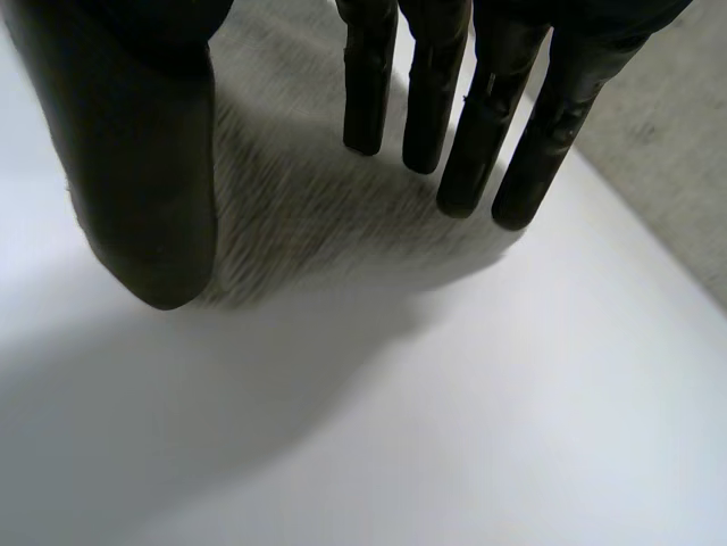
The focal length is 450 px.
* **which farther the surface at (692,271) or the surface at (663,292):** the surface at (692,271)
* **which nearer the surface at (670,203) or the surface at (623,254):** the surface at (623,254)
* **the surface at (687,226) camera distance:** 54.7 cm
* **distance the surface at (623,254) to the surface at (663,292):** 6.1 cm
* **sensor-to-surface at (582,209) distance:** 48.6 cm
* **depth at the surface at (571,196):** 49.4 cm
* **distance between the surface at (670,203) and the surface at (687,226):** 3.5 cm
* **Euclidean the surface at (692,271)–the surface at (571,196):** 20.8 cm
